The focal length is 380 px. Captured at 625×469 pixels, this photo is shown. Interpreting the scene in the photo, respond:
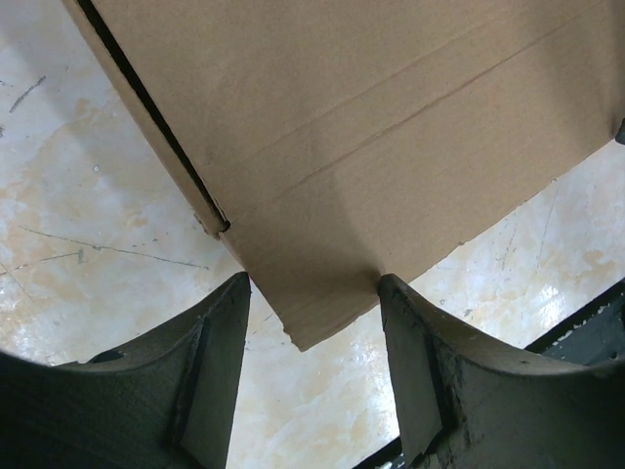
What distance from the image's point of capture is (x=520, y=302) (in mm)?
304

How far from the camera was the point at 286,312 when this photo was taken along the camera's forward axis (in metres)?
0.142

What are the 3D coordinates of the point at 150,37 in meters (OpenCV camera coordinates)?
(-0.049, -0.058, 0.111)

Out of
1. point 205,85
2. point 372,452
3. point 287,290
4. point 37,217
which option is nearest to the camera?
point 205,85

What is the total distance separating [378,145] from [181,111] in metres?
0.069

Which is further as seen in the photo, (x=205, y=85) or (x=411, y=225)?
(x=411, y=225)

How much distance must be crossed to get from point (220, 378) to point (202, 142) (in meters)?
0.072

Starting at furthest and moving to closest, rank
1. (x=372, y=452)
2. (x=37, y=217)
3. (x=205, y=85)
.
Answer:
1. (x=372, y=452)
2. (x=37, y=217)
3. (x=205, y=85)

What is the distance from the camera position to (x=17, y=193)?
0.513ft

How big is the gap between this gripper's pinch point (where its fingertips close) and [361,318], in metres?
0.102

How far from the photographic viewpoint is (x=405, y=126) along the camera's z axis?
0.142 m

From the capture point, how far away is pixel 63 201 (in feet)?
0.537

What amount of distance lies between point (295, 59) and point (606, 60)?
14.6cm

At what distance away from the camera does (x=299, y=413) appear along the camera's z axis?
0.237 metres

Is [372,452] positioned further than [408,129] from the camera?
Yes

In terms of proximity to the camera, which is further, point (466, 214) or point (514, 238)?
point (514, 238)

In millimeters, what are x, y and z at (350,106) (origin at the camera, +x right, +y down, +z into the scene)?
(12, -46, 136)

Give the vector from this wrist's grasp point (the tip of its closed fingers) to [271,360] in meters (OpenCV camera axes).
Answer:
(-0.027, 0.053, 0.073)

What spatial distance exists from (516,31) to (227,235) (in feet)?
0.462

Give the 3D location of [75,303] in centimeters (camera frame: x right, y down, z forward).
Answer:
(-11.1, 3.1, 17.4)

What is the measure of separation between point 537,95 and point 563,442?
0.512 ft

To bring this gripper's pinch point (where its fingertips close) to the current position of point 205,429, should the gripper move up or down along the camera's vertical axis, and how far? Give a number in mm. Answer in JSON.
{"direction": "down", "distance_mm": 28}

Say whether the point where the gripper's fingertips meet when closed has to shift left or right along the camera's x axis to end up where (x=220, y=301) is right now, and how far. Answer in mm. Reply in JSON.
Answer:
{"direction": "left", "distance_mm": 30}

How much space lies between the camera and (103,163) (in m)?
0.167

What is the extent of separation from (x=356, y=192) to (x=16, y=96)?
14.0 centimetres

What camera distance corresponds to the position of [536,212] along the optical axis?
29.0 centimetres

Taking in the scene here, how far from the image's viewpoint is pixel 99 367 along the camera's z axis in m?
0.063
